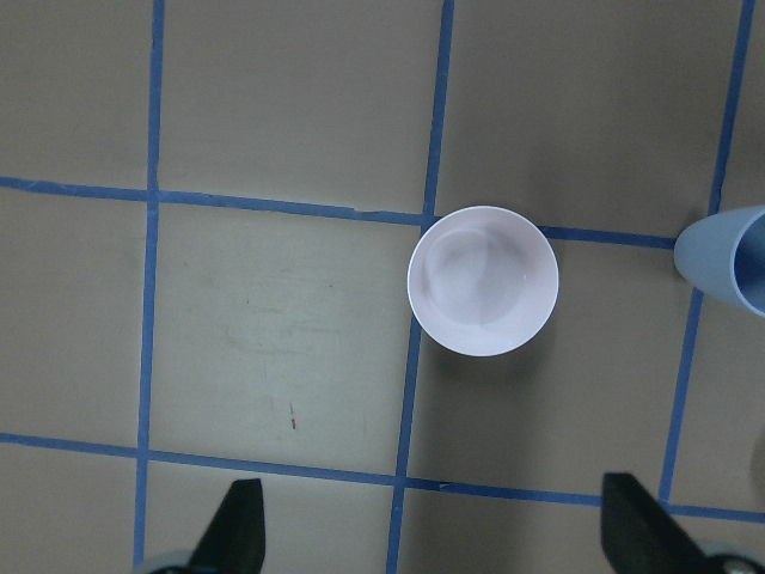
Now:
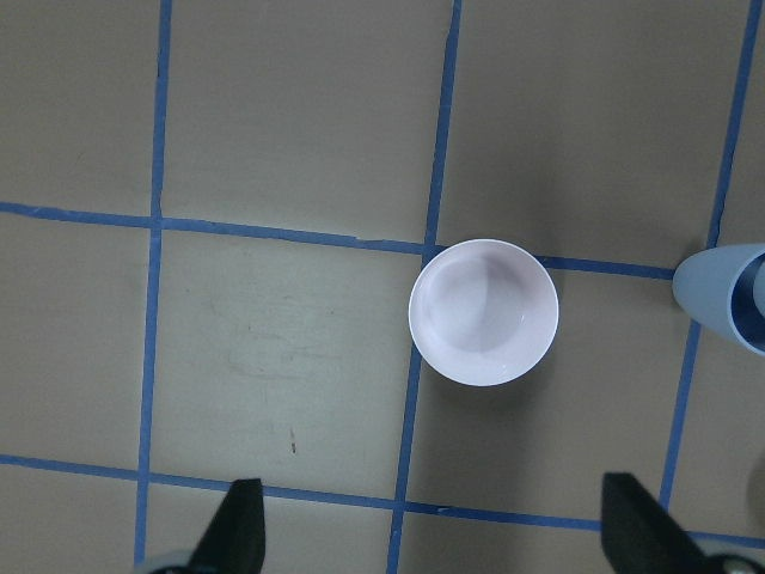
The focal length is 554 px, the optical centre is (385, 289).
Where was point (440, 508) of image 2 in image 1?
[441, 484]
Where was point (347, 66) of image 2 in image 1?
[343, 35]
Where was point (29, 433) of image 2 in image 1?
[27, 411]
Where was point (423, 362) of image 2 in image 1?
[423, 334]
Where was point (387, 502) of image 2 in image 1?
[388, 478]
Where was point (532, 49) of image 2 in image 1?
[530, 16]
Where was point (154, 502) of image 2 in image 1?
[154, 480]
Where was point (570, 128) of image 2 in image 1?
[569, 96]
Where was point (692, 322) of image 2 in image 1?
[694, 291]
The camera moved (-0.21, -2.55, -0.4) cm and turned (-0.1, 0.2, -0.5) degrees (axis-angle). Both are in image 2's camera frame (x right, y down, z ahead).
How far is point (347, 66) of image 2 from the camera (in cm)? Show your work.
Match in image 1: (343, 35)
Lens distortion: small
Corrected for the turn = (343, 35) rotated by (0.1, -0.2, 0.5) degrees = (343, 33)
Shift in y = 33 − 66 = -33 px
Pixels from centre = 33 − 289 = -256 px
Depth = (focal length × move down − pixels from centre × move ahead) / shift = (554 × (-2.55) − (-256) × (-0.4)) / (-33) = (-1412.7 − 102.4) / (-33) = -1515.1 / (-33) = 45.9 cm
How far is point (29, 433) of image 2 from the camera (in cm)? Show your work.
Match in image 1: (27, 411)
Lens distortion: small
Corrected for the turn = (27, 411) rotated by (0.1, -0.2, 0.5) degrees = (23, 407)
Shift in y = 407 − 433 = -26 px
Pixels from centre = 407 − 289 = 118 px
Depth = (focal length × move down − pixels from centre × move ahead) / shift = (554 × (-2.55) − 118 × (-0.4)) / (-26) = (-1412.7 − (-47.2)) / (-26) = -1365.5 / (-26) = 52.5 cm
